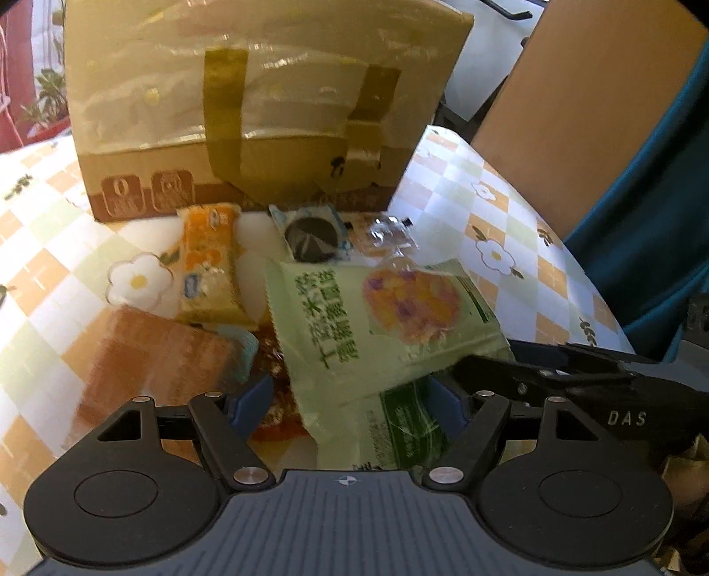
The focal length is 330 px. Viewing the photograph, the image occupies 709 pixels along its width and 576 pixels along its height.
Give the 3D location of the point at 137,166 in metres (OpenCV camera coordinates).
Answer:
(-0.146, -0.092, 0.182)

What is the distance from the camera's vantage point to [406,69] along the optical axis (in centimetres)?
18.2

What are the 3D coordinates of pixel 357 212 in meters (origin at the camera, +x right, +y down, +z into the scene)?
(0.008, -0.077, 0.287)

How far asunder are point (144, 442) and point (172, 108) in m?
0.188

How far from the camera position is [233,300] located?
17.6 centimetres

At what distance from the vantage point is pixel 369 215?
0.944 ft

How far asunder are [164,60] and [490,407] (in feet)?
0.746

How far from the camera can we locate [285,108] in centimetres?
18.5

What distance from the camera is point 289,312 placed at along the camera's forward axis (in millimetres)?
144

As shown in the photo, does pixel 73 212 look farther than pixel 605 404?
Yes

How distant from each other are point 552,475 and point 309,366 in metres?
0.105

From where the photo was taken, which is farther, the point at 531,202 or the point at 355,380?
the point at 531,202

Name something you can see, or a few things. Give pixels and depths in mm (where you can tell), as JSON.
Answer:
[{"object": "checked table", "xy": [510, 213], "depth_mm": 381}, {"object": "pale green snack bag", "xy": [377, 319]}, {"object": "taped cardboard box", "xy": [248, 111], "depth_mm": 179}, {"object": "small clear sachet", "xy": [386, 235]}, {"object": "clear wrapper", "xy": [310, 239]}, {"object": "orange biscuit pack", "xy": [208, 266], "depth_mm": 185}]

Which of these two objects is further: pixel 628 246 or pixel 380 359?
pixel 628 246

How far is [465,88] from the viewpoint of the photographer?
1191 mm

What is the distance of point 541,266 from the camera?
1.140 feet

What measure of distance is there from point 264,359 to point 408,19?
0.742ft

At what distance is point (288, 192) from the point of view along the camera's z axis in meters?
0.248
